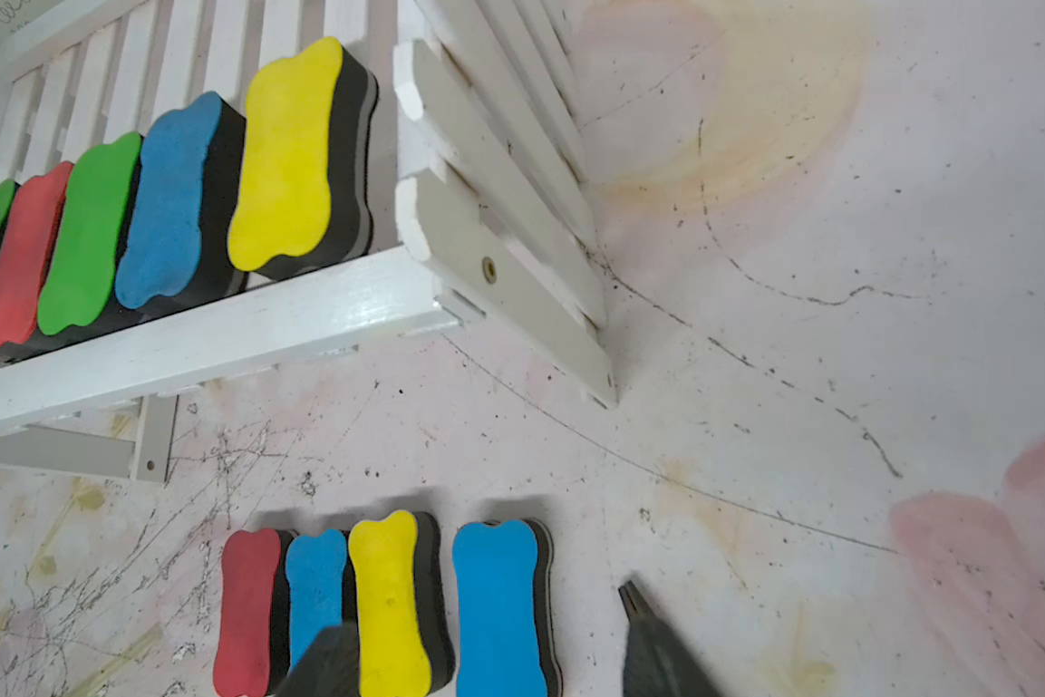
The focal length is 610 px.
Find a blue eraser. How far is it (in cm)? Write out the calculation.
Location: (507, 679)
Endpoints: (461, 628), (550, 625)
Apparent size = √((550 - 461)² + (628 - 625)²) = 89 px
Physical size ≈ 3.6 cm
Depth = focal length × physical size / apparent size = 610 × 3.6 / 89 = 24.7 cm
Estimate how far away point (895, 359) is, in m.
0.23
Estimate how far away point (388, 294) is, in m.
0.16
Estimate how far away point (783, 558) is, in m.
0.23
